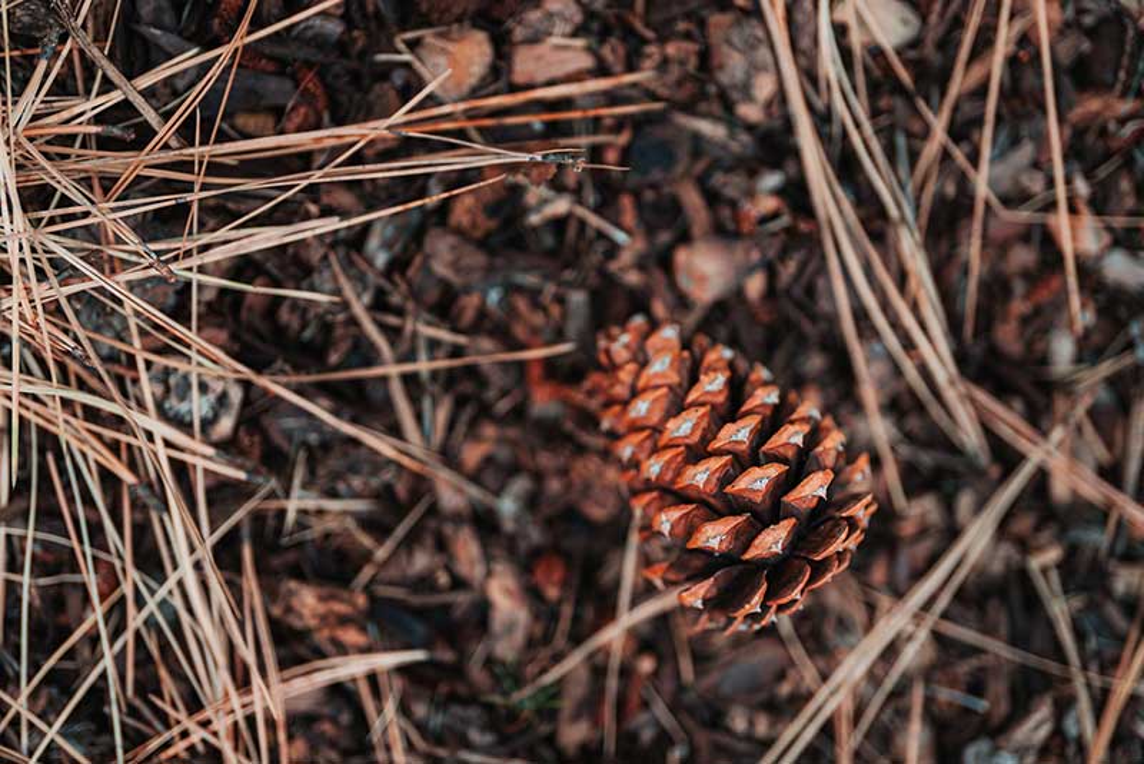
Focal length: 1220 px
What's the camera's distance to the brown debris at <549, 62>? -> 33.5 cm
Distance of the point at <778, 281> relative to the brown pinecone at <728, 474>? -> 8.8 cm
I want to know how far the point at <722, 459> is from the camera. -> 29.3 cm
In this picture, how far from the camera is the brown pinecone at <728, 474>? -> 29.5 cm
depth of the point at <1133, 135> -> 35.2 cm
So how far is the point at <722, 459> from the brown debris at <549, 62>? -> 12.2 cm
I want to know how far the point at <1137, 653> is from the point at <1133, 135>. -> 15.3 cm
